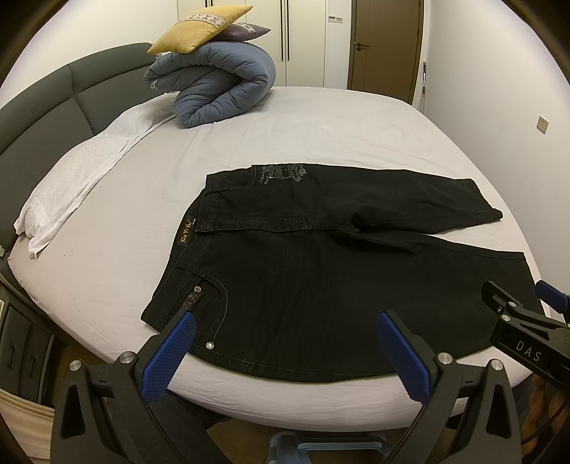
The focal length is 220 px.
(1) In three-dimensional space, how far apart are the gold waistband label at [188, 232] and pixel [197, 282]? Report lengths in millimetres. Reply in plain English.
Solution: Best guess: 128 millimeters.
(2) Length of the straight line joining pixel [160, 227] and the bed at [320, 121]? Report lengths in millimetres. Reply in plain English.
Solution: Roughly 742 millimeters.
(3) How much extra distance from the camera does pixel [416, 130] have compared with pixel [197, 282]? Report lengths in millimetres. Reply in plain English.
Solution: That's about 483 millimeters.
